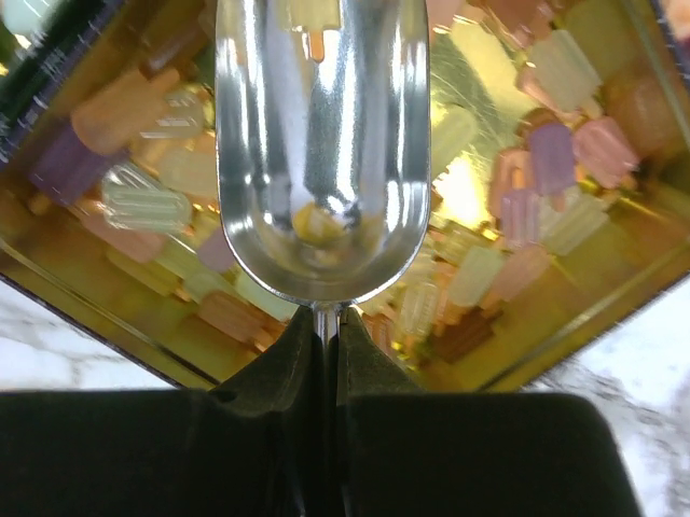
Which is the more faraway one, the yellowish gummy located at <313, 224> or the ice-lolly-shaped gummies located at <540, 162>?
=> It's the ice-lolly-shaped gummies.
How much more distant than the metal scoop located at <319, 140> is the spot at pixel <629, 364> in centimeters?
=> Approximately 11.3cm.
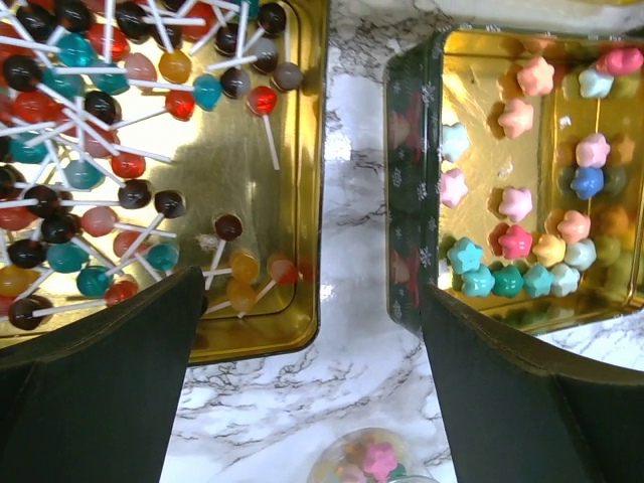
Which is the more faraway one, the spot at pixel <426, 468> or the spot at pixel <406, 251>?
=> It's the spot at pixel <426, 468>.
